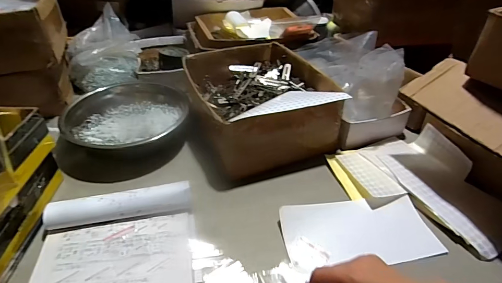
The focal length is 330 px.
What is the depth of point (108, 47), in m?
0.792
